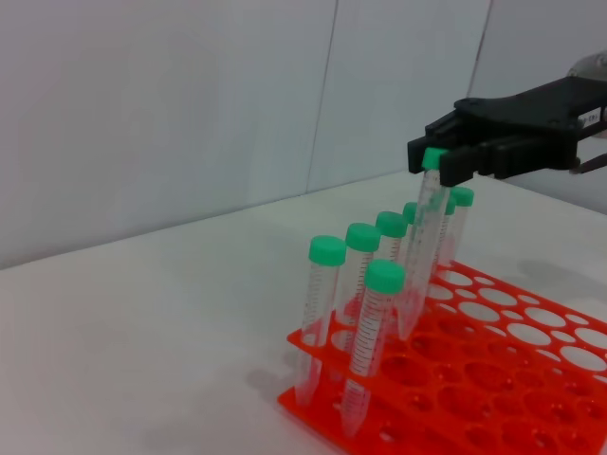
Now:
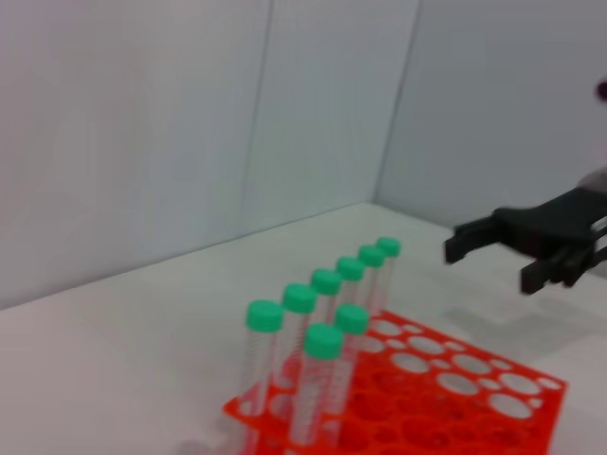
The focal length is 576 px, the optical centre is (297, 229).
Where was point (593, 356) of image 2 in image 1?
out of view
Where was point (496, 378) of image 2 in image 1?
[571, 332]
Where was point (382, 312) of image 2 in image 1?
[453, 263]
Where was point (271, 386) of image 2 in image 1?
[334, 322]
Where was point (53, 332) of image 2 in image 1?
[134, 269]
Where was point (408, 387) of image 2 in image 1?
[475, 333]
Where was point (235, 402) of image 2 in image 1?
[299, 333]
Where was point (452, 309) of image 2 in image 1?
[531, 268]
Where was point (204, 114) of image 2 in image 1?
[279, 65]
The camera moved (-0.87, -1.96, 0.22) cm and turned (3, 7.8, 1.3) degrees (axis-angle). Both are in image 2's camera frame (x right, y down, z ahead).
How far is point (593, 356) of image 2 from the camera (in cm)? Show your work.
Match in image 1: out of view, so can't triangulate
Depth by eye ~ 61.2 cm
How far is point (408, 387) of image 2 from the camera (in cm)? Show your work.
Match in image 1: (475, 333)
Lens distortion: small
Without the rotation = (475, 333) rotated by (-3, -7.8, -1.3) degrees = (396, 358)
Parallax in y = 358 - 387 = -29 px
Pixels from centre = 358 - 229 = 129 px
Depth = (focal length * move down - pixels from centre * move ahead) / parallax = (576 * (-1.96) - 129 * 0.22) / (-29) = (-1128.96 - 28.38) / (-29) = -1157.34 / (-29) = 39.9 cm
